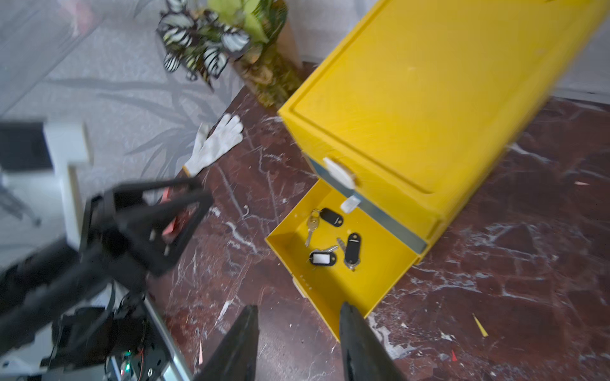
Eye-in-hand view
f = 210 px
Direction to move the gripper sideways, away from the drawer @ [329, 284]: left.
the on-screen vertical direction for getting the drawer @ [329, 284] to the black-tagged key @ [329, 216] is up
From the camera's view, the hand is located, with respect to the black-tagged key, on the left.
